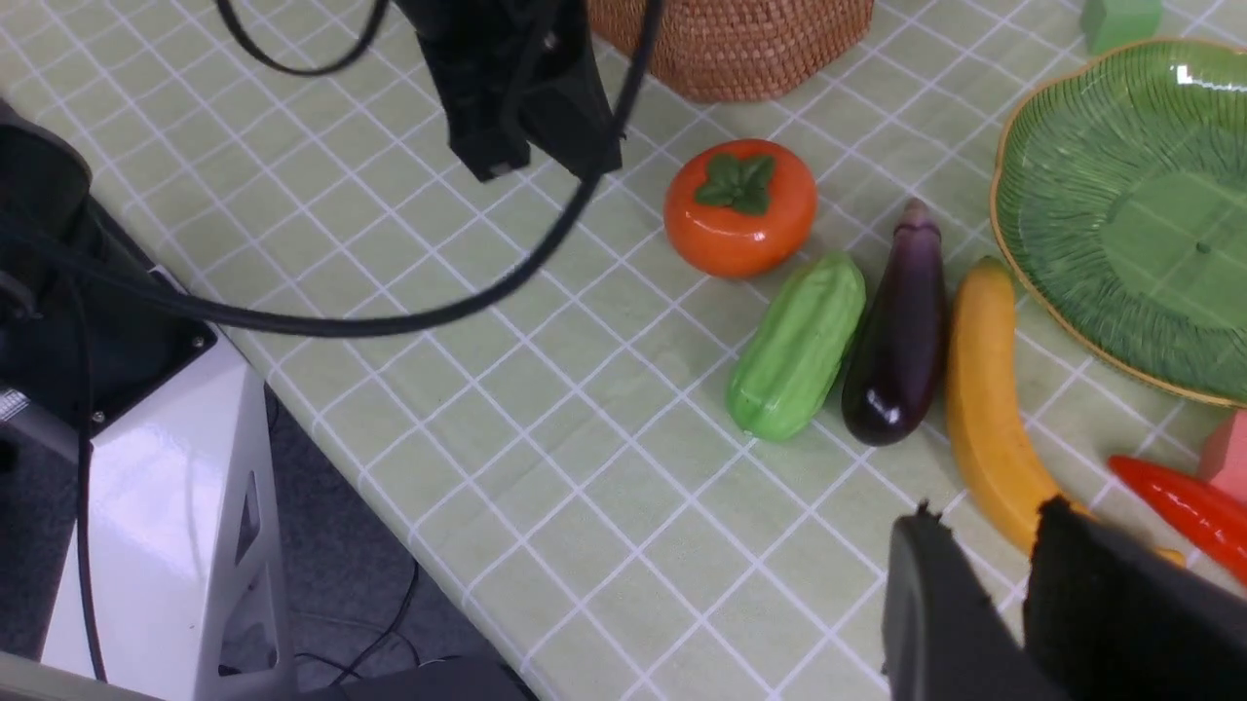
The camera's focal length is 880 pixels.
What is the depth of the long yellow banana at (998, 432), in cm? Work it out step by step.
Real size ~ 15.1 cm
Edges: (962, 280), (1027, 554)
Size in pixels = sqrt((1027 - 962)**2 + (554 - 280)**2) = 282 px
Depth = focal length * real size / size in pixels = 880 * 15.1 / 282 = 47.1 cm
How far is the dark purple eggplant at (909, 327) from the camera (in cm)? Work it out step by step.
Real size ~ 4.4 cm
Edges: (865, 314), (948, 339)
Size in pixels = sqrt((948 - 865)**2 + (339 - 314)**2) = 87 px
Depth = focal length * real size / size in pixels = 880 * 4.4 / 87 = 44.5 cm
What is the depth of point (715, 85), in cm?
58.3
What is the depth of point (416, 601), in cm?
124.7
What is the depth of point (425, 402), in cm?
51.8
